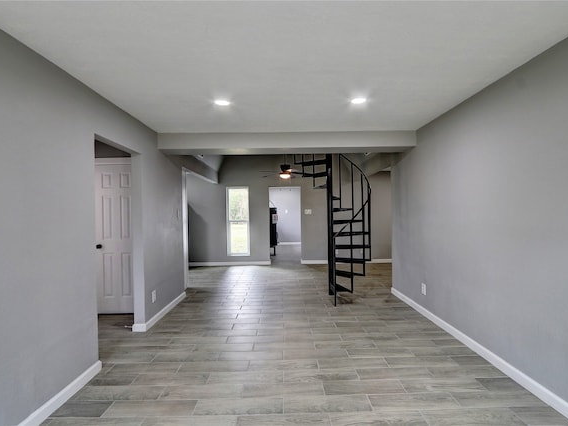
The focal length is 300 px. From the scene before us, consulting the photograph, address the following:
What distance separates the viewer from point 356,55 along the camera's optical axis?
2.04 meters

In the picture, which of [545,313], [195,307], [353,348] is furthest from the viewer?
[195,307]

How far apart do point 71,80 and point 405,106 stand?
2998 millimetres

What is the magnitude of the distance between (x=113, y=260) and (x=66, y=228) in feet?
6.52

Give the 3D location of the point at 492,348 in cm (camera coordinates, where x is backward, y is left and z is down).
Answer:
(-259, -184, 120)

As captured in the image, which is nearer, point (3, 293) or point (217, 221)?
point (3, 293)

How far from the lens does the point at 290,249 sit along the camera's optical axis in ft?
37.0

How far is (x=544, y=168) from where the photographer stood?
2.04 metres

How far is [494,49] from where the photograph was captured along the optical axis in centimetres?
197

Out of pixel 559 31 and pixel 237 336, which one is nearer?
pixel 559 31

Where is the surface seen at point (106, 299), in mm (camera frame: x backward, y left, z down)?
(-4150, 2427, 1186)

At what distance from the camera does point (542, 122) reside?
2.05 metres

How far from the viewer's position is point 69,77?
92.0 inches

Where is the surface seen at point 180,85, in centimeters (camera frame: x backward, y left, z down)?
(-252, 86, -106)

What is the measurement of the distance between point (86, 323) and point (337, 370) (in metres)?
2.13

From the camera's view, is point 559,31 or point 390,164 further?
point 390,164

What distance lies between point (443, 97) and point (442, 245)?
1.61 metres

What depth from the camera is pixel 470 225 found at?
286cm

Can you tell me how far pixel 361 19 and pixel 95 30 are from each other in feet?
5.01

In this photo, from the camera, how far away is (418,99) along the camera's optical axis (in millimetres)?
2871

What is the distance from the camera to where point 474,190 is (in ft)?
9.18

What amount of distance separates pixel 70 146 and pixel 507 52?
3.25 m

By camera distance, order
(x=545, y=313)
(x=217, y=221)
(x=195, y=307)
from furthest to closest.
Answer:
(x=217, y=221)
(x=195, y=307)
(x=545, y=313)
